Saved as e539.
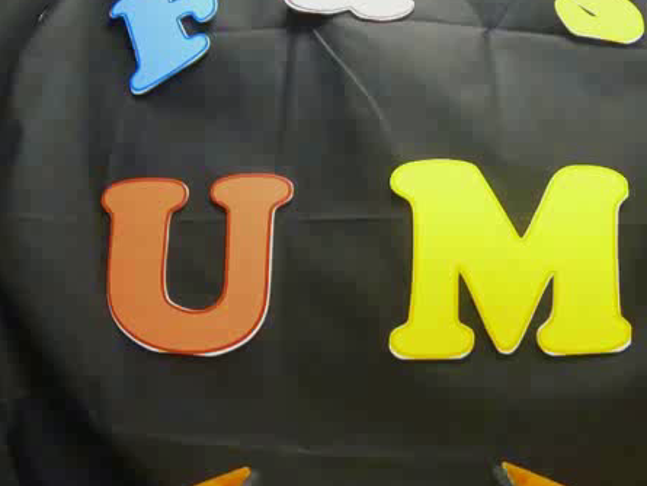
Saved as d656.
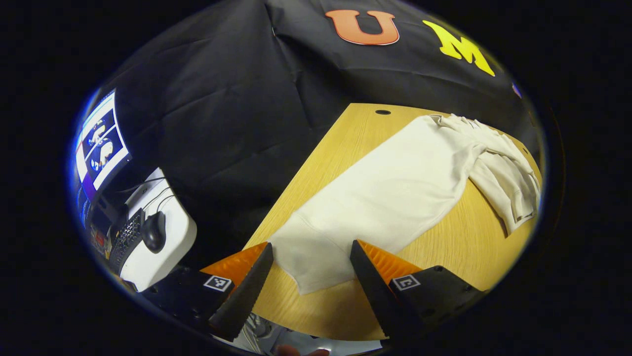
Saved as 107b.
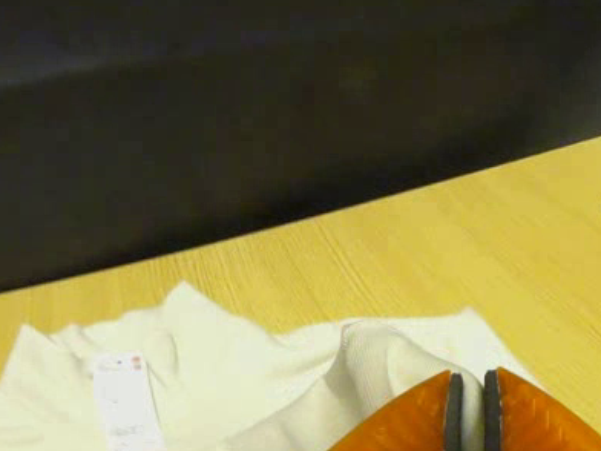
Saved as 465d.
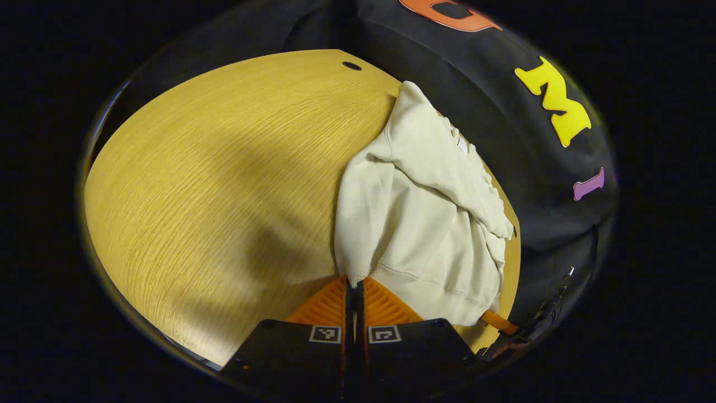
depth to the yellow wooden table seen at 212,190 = 10.1 cm
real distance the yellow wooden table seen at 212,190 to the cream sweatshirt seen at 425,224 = 19.7 cm
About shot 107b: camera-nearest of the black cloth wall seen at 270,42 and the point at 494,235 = The black cloth wall seen at 270,42
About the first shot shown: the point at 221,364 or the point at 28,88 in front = The point at 221,364
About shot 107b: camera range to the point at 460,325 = 29.9 cm
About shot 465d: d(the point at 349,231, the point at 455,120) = 55.1 cm
